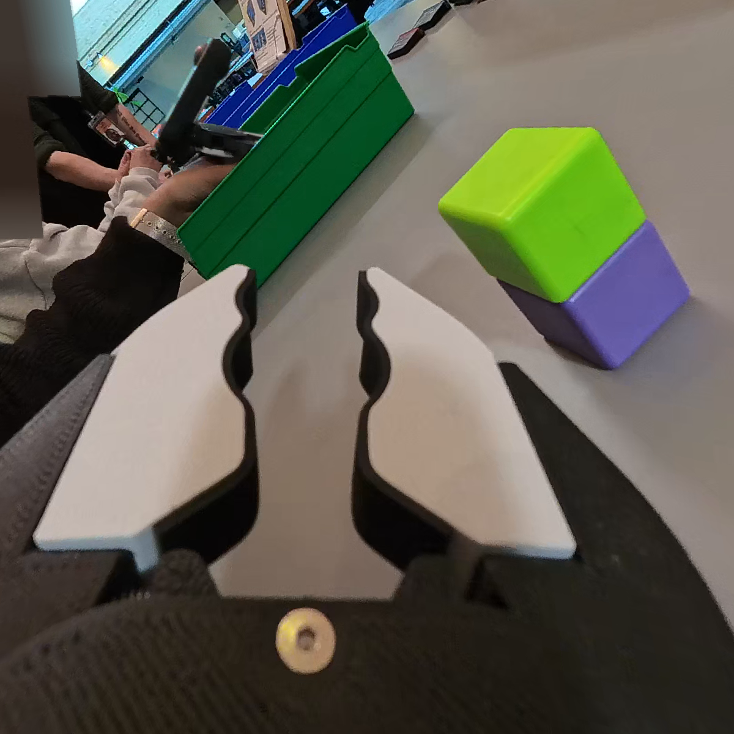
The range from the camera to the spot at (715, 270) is 19.7 centimeters.
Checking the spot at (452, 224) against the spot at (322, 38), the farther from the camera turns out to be the spot at (322, 38).
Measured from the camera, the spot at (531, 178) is 15.2 centimeters away.
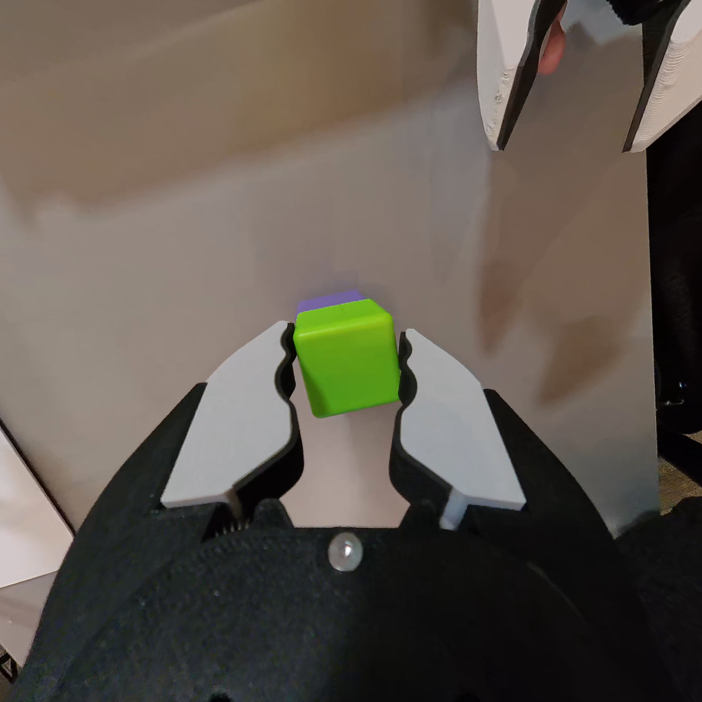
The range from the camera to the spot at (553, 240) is 20.3 centimeters.
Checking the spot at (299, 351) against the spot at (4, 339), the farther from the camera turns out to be the spot at (4, 339).
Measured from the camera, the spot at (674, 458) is 34.7 centimeters away.
